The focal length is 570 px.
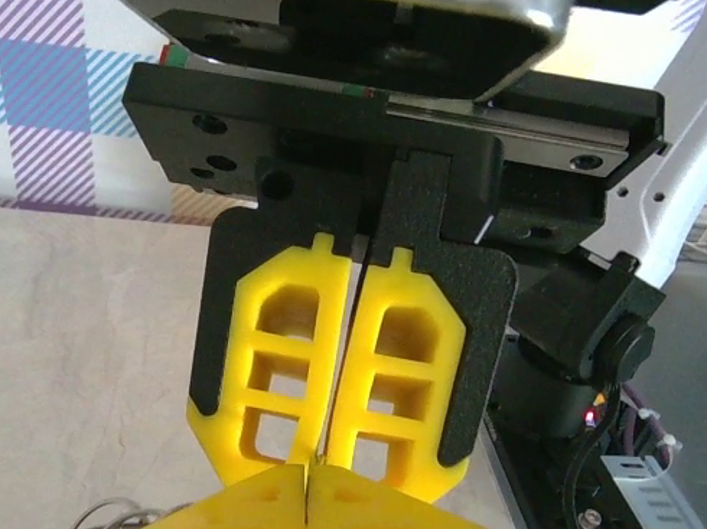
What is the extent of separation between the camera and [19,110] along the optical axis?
0.574 m

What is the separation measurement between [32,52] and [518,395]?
1.818 feet

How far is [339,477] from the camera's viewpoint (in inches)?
3.27

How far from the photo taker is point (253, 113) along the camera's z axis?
0.334 ft

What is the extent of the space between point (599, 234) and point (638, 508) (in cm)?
18.7

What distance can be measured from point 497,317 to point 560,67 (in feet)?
1.933

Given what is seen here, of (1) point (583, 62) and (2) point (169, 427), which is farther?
(1) point (583, 62)

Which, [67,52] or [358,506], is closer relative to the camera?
[358,506]

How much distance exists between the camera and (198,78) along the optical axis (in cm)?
10.3

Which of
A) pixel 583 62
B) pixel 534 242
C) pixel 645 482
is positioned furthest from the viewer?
pixel 583 62

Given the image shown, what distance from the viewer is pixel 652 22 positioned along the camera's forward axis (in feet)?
1.995

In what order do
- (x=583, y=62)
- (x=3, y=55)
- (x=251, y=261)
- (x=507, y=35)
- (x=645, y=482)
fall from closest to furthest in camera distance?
(x=507, y=35)
(x=251, y=261)
(x=645, y=482)
(x=3, y=55)
(x=583, y=62)

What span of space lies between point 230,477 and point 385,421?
3.0 cm

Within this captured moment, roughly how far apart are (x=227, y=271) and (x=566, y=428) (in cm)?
34.3

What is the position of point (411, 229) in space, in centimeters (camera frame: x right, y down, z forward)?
(1.0, -0.6, 10.2)

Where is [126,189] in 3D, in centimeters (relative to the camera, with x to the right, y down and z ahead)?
(-26.0, -8.6, 63.0)

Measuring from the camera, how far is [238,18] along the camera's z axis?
6.9 cm

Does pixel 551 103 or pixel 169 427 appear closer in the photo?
pixel 551 103

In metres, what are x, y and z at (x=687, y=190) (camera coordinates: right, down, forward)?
(0.179, -0.039, 0.322)

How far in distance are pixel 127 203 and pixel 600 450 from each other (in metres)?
0.533

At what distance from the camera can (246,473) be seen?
0.101 metres

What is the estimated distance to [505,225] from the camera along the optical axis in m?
0.135

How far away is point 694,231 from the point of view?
79.6 centimetres
